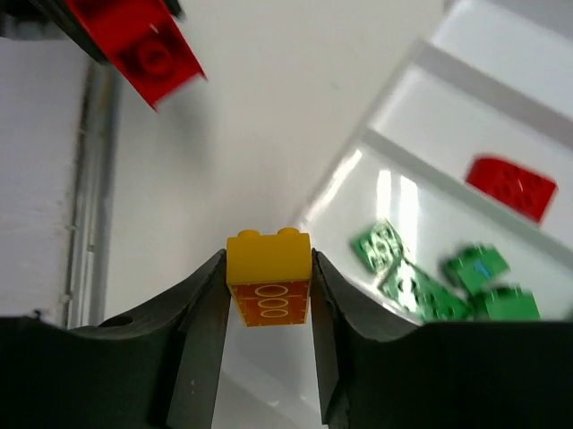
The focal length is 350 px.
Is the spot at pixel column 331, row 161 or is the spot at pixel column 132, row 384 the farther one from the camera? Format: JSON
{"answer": "spot at pixel column 331, row 161"}

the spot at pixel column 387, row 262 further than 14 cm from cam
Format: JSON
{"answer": true}

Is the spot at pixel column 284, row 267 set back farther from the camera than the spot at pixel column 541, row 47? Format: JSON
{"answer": false}

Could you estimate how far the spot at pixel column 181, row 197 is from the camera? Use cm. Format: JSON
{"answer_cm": 31.3}

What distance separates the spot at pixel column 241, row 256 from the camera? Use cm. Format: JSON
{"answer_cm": 13.2}

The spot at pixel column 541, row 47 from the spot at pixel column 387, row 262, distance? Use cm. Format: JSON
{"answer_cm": 21.8}

